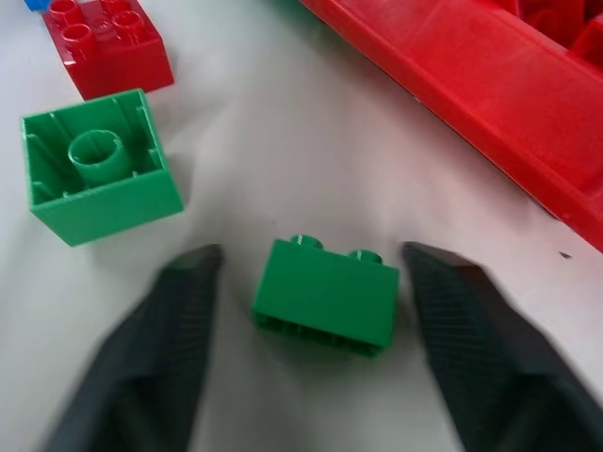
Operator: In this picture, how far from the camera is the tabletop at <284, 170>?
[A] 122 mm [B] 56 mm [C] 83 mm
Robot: A
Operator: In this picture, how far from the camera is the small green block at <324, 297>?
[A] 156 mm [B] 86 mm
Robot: B
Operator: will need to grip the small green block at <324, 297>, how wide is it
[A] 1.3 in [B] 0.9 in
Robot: B
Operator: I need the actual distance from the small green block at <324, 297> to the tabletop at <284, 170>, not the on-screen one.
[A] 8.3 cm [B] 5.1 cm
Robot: B
